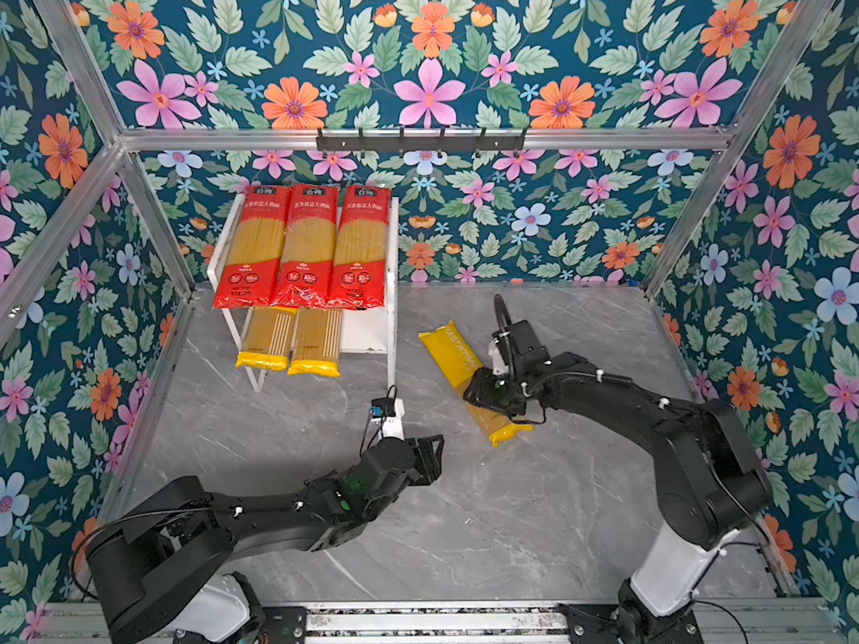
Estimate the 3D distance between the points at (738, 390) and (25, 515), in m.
1.293
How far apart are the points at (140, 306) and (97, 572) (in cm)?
75.5
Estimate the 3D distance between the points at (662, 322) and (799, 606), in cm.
63.0
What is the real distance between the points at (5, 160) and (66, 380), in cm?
36.1
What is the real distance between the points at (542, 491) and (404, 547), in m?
0.276
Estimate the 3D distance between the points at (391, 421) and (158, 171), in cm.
73.2
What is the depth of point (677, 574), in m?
0.579
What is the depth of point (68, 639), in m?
0.771
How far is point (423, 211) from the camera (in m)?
1.105
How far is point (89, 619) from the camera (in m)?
0.790
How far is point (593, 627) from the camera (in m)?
0.755
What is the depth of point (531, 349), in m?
0.760
